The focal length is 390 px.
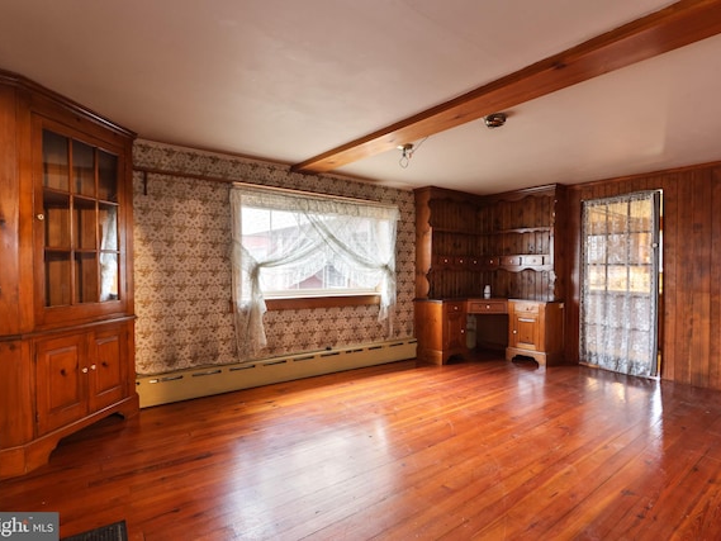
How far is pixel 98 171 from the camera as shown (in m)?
2.95

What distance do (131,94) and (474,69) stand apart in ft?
6.88

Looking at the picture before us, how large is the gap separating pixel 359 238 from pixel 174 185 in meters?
2.08

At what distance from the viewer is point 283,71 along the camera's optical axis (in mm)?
2164

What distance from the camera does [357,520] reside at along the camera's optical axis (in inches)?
74.3

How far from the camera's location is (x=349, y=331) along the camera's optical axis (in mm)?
4775

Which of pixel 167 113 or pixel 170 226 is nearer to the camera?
pixel 167 113

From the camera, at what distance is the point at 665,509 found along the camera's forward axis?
190 cm

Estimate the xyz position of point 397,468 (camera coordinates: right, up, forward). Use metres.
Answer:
(0.22, -1.19, 2.36)

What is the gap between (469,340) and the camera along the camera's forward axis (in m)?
5.91

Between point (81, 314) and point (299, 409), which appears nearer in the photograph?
point (81, 314)

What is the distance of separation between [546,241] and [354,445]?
392 centimetres

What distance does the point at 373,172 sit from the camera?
4.49m

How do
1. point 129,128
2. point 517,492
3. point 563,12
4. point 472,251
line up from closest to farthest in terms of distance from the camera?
point 563,12
point 517,492
point 129,128
point 472,251

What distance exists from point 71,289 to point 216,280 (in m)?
1.25

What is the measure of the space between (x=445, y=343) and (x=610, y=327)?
1.94 meters

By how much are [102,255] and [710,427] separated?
4.74 m

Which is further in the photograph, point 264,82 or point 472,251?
point 472,251

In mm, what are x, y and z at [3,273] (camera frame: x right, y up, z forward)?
(-2042, -14, 2337)

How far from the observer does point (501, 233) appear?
5707mm

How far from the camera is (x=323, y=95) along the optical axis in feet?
8.07

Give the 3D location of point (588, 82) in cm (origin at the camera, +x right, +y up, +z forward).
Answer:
(132, 108, 221)

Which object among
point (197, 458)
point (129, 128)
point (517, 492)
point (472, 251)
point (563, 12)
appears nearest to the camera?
point (563, 12)
